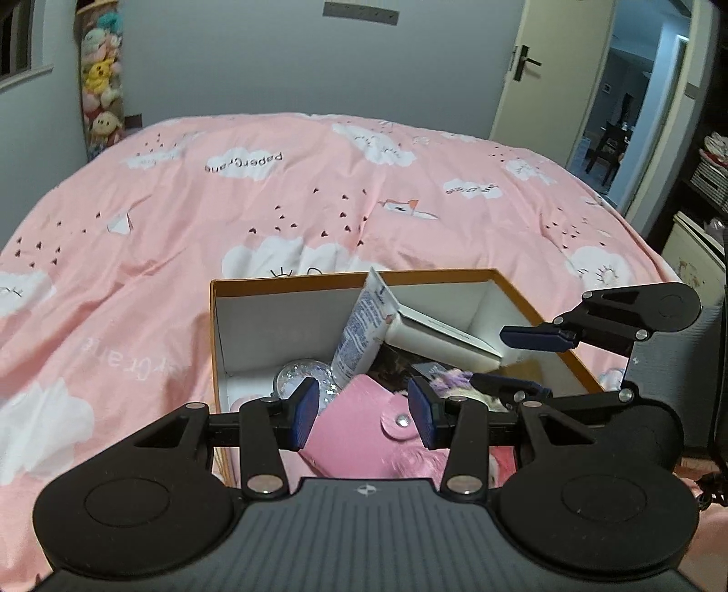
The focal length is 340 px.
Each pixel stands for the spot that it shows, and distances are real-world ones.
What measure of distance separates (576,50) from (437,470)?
104.26 inches

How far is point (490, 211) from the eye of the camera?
664 mm

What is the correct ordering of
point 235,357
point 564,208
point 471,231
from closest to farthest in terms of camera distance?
point 235,357
point 471,231
point 564,208

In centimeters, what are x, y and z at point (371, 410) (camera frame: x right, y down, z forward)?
(0.4, 7.1, 22.0)

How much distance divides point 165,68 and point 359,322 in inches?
79.91

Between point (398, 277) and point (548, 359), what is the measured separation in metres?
0.17

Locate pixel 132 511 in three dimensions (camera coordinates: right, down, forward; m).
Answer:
(-0.043, 0.039, 0.043)

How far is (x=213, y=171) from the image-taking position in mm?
585

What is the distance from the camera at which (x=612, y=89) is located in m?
3.21

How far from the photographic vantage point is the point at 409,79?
5.519 feet

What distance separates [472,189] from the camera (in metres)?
0.76

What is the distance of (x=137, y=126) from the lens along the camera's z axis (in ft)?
4.97

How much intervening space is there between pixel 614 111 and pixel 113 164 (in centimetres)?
554.5

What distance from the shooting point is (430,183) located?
2.419 ft

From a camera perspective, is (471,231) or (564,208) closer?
(471,231)

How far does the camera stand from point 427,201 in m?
0.65

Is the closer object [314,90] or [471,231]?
[471,231]

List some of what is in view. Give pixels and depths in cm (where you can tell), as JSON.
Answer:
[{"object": "long white box", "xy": [437, 337], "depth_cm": 30.0}, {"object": "orange-rimmed cardboard box", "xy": [291, 279], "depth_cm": 27.3}, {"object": "glitter ball", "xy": [296, 376]}, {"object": "pink cloud-print duvet", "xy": [273, 196], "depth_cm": 56.8}, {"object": "door", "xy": [546, 78], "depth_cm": 164.0}, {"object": "white tube", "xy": [364, 328], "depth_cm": 29.0}]
